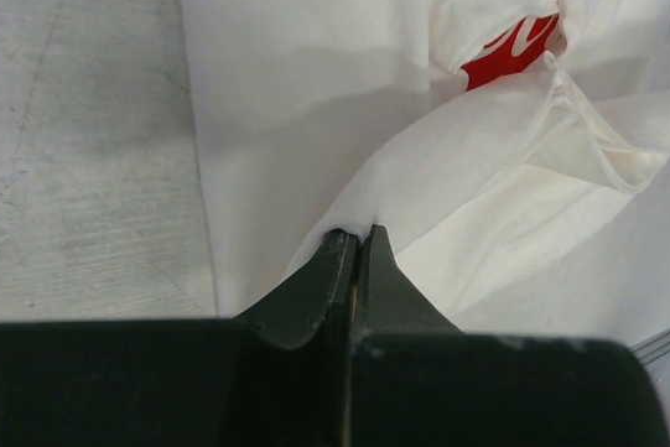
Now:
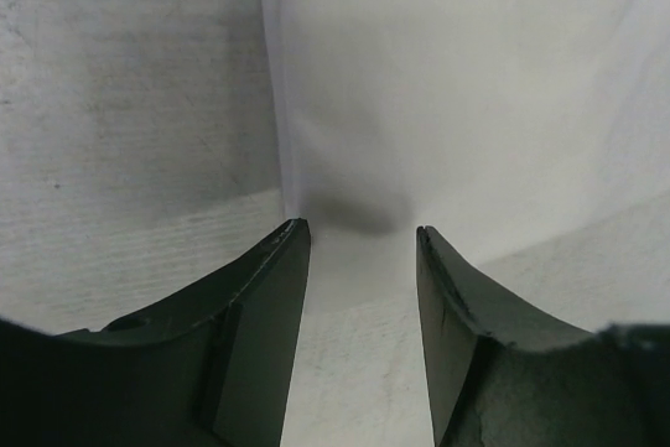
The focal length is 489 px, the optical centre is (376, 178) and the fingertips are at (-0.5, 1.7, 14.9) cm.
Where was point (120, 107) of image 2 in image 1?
[86, 244]
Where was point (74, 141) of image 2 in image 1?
[48, 271]
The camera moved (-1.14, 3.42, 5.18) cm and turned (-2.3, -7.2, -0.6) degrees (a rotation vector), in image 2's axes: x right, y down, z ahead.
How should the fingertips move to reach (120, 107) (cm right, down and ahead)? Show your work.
Match in image 1: (86, 244)
Lens distortion: small
With the camera's turn undone = (86, 244) rotated by (2.3, 7.2, 0.6) degrees = (164, 218)
Shift in y = 218 − 107 = 111 px
Pixels from centre = 218 − 178 = 40 px
Depth = (focal length × move down − pixels from centre × move ahead) / shift = (489 × 3.42 − 40 × 5.18) / 111 = (1672.38 − 207.2) / 111 = 1465.18 / 111 = 13.2 cm
Right of the camera = (x − centre x) × depth / focal length = (120 − 376) × 13.2 / 489 = -6.9 cm
Down from the camera = (y − centre y) × depth / focal length = (107 − 178) × 13.2 / 489 = -1.9 cm
Offset = (right, down, depth) − fingertips = (-6.9, -1.9, 13.2) − (-0.5, 1.7, 14.9) = (-6.4, -3.6, -1.7) cm
Between the fingers? no
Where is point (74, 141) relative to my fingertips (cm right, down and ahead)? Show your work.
Match in image 1: (48, 271)
Lens distortion: small
With the camera's turn undone = (48, 271) rotated by (2.3, 7.2, 0.6) degrees = (132, 242)
Shift in y = 242 − 141 = 101 px
Pixels from centre = 242 − 178 = 64 px
Depth = (focal length × move down − pixels from centre × move ahead) / shift = (489 × 3.42 − 64 × 5.18) / 101 = (1672.38 − 331.52) / 101 = 1340.86 / 101 = 13.3 cm
Right of the camera = (x − centre x) × depth / focal length = (74 − 376) × 13.3 / 489 = -8.2 cm
Down from the camera = (y − centre y) × depth / focal length = (141 − 178) × 13.3 / 489 = -1.0 cm
Offset = (right, down, depth) − fingertips = (-8.2, -1.0, 13.3) − (-0.5, 1.7, 14.9) = (-7.7, -2.7, -1.6) cm
Between the fingers? no
